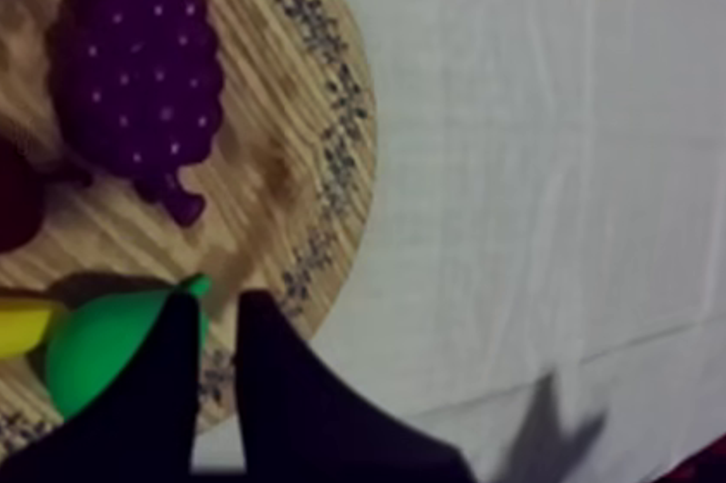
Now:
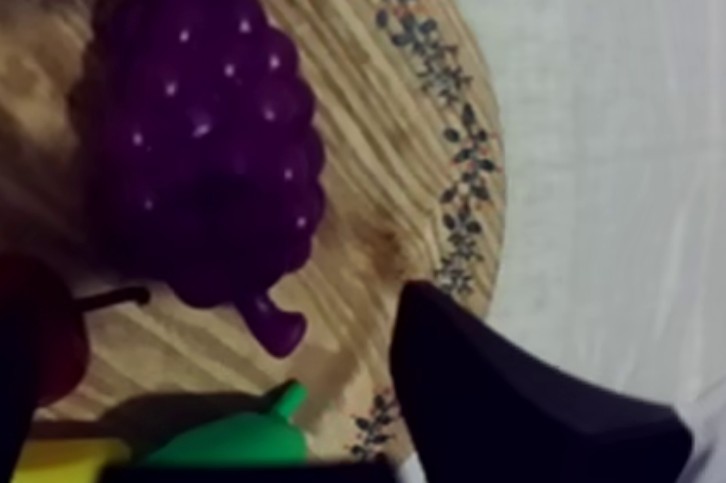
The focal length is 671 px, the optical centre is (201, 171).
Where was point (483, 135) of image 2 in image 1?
[357, 89]
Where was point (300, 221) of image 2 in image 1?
[202, 121]
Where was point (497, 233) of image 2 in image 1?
[369, 170]
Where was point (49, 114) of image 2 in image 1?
[30, 45]
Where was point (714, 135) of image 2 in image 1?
[586, 122]
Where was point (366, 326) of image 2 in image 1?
[260, 234]
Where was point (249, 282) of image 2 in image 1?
[162, 162]
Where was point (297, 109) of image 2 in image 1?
[205, 43]
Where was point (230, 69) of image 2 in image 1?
[158, 10]
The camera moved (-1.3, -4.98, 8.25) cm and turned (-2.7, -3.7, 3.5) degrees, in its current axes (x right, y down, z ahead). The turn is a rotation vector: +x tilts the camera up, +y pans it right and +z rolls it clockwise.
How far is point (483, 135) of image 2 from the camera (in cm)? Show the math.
In image 1: (357, 89)
Lens distortion: too large to triangulate
Depth by eye ≈ 25.2 cm
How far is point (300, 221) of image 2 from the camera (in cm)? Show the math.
In image 1: (202, 121)
Lens distortion: small
Corrected for the turn = (202, 121) rotated by (2.7, 3.7, -3.5) degrees = (241, 88)
Shift in y = 88 - 221 = -133 px
Pixels from centre = 88 - 171 = -83 px
Depth = (focal length * move down - pixels from centre * move ahead) / shift = (671 * (-4.98) - (-83) * 8.25) / (-133) = (-3341.58 - (-684.75)) / (-133) = -2656.83 / (-133) = 20.0 cm
